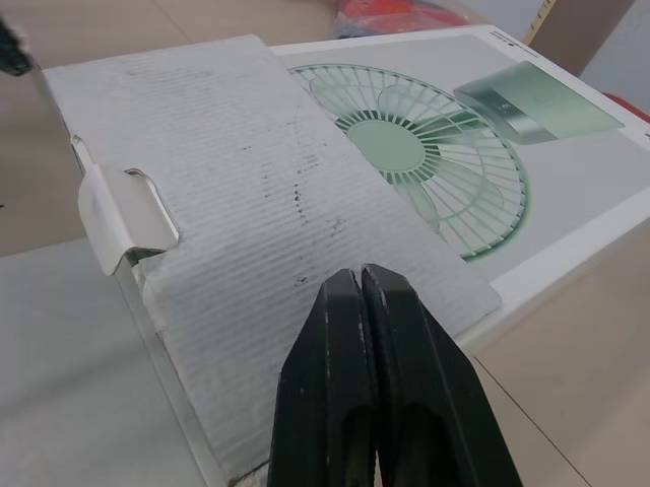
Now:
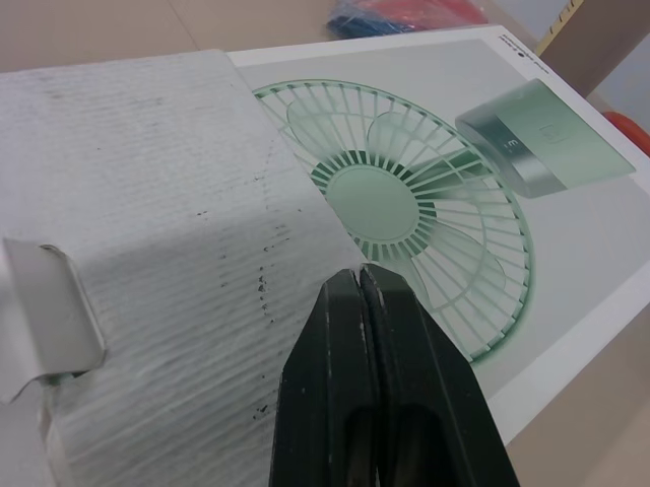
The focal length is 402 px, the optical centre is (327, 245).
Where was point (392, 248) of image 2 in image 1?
[403, 175]
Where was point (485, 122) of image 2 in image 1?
[481, 92]
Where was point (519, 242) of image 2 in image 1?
[515, 175]
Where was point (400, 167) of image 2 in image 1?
[407, 122]
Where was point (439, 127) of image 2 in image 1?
[439, 95]
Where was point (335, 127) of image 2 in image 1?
[350, 95]
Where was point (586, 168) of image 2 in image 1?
[575, 124]
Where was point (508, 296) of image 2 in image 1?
[506, 212]
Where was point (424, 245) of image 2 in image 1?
[430, 174]
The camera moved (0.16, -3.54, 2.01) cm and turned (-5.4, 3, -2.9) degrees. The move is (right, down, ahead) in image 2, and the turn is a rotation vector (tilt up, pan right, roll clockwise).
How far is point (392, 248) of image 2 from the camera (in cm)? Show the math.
Same point in image 1: (403, 175)
Lens distortion: small
With the camera's turn undone = (403, 175) rotated by (5.4, -3, 2.9) degrees = (387, 139)
Parallax in y = 139 - 248 = -109 px
Pixels from centre = 139 - 245 = -106 px
Depth = (focal length * move down - pixels from centre * move ahead) / parallax = (402 * (-3.54) - (-106) * 2.01) / (-109) = (-1423.08 - (-213.06)) / (-109) = -1210.02 / (-109) = 11.1 cm
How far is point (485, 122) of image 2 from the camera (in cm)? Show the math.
Same point in image 1: (481, 92)
Lens distortion: small
With the camera's turn undone = (481, 92) rotated by (5.4, -3, 2.9) degrees = (472, 58)
Parallax in y = 58 - 122 = -64 px
Pixels from centre = 58 - 245 = -187 px
Depth = (focal length * move down - pixels from centre * move ahead) / parallax = (402 * (-3.54) - (-187) * 2.01) / (-64) = (-1423.08 - (-375.87)) / (-64) = -1047.21 / (-64) = 16.4 cm
